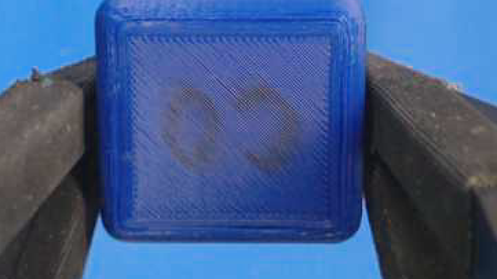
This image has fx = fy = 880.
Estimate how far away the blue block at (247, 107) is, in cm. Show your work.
Real size ~ 4.0 cm
Edge pixels: (98, 107), (362, 107)
Size in pixels = 362 - 98 = 264 px
Distance = focal length * real size / size in pixels = 880 * 4.0 / 264 = 13.3 cm
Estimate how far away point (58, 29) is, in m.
0.359
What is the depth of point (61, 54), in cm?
35.9
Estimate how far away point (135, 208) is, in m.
0.134
